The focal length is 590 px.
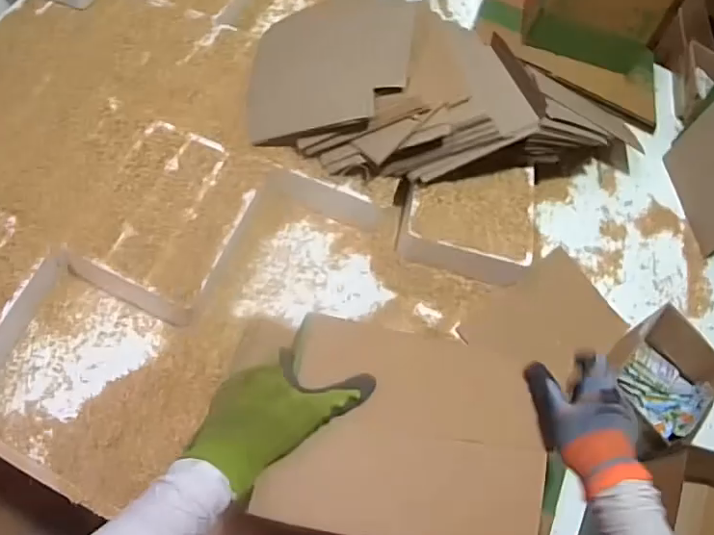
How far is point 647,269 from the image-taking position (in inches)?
37.51

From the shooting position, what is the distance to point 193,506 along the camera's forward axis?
1.261ft

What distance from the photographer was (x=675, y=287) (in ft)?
3.116

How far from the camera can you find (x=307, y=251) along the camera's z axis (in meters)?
0.827

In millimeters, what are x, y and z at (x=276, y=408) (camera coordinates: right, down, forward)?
(-60, 112, 451)

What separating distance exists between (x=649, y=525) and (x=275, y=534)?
1.224ft

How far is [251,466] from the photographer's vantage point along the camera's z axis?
0.411 meters

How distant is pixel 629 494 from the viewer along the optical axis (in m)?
0.418

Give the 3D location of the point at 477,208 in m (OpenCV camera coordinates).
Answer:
(0.174, -0.081, 0.840)

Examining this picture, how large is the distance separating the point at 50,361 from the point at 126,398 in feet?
0.371

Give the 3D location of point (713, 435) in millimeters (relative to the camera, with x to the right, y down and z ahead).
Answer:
(583, 308, 822)

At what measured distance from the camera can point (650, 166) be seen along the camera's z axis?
107.7cm

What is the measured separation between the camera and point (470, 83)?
777 mm

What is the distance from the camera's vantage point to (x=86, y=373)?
2.207 ft
